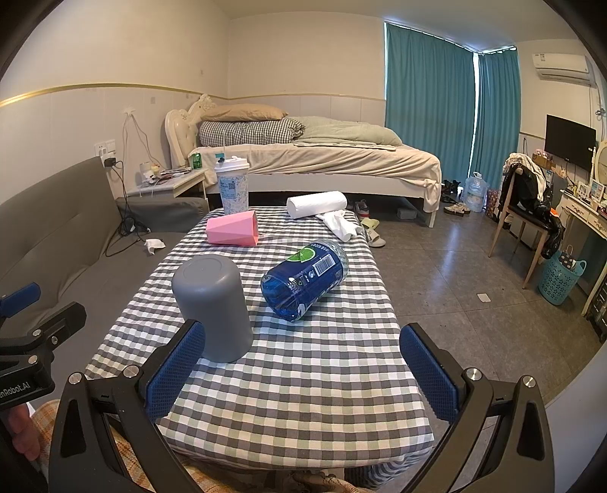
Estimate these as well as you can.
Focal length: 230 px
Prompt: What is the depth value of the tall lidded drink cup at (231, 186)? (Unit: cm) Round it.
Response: 51 cm.

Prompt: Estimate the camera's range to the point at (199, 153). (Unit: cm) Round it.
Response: 143 cm.

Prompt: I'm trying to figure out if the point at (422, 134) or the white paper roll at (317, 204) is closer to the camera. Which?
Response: The white paper roll at (317, 204).

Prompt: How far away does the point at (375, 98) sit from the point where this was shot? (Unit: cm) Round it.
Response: 253 cm.

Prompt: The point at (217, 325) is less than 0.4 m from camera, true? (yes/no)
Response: Yes.

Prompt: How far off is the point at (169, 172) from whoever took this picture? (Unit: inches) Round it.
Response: 53 in.

